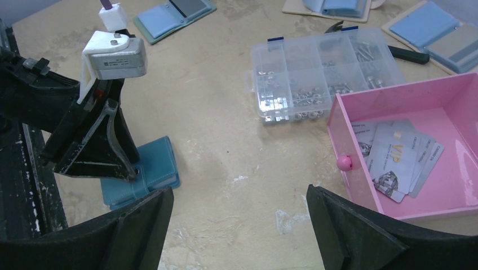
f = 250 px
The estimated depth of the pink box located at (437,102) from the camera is 329 mm.
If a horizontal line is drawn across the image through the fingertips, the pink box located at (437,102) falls above it.
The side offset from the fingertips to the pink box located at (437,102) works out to 269 mm right.
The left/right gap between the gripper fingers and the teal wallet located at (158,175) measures 110 mm left.
